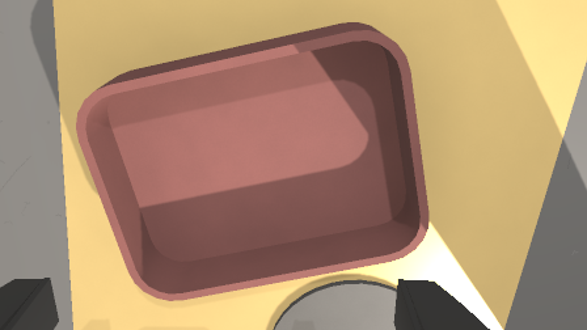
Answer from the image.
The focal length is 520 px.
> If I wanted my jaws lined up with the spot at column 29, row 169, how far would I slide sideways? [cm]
Around 12.0cm to the left.
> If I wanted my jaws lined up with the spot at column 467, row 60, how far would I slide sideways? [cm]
Around 10.5cm to the right.
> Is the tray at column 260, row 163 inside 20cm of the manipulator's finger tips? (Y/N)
Y
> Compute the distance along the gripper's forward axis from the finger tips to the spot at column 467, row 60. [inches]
5.3in along the approach axis.
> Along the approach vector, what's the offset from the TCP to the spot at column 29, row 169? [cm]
13.0cm or so.
